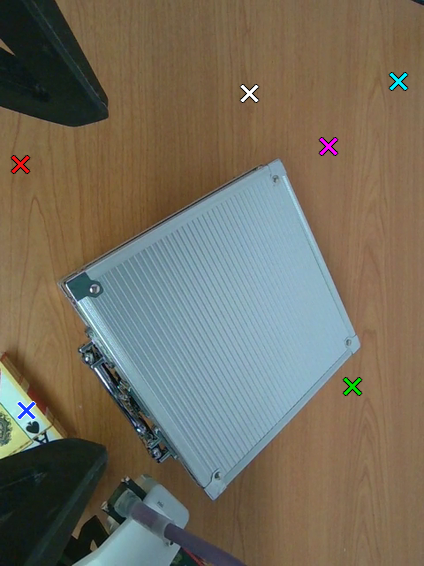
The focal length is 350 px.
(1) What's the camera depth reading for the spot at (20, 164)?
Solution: about 277 millimetres
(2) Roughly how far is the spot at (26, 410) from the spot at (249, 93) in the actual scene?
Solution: about 357 millimetres
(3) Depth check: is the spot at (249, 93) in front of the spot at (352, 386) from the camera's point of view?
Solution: yes
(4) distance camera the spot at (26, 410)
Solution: about 273 millimetres
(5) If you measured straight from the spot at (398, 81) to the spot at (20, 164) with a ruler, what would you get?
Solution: about 446 millimetres
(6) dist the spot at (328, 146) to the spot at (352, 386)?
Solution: about 292 millimetres
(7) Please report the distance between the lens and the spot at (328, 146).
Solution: about 392 millimetres
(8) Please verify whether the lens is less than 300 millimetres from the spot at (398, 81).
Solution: no
